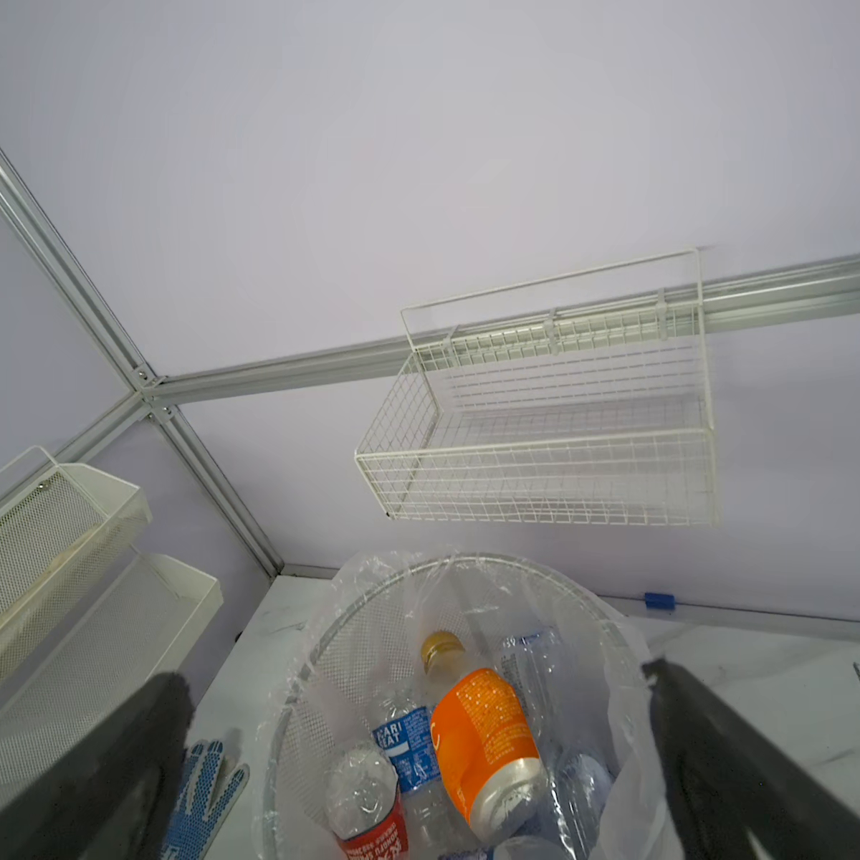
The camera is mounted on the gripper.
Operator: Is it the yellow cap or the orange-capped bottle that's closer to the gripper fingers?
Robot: orange-capped bottle
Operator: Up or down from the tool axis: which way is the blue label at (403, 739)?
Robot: down
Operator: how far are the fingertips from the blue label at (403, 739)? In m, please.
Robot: 0.357
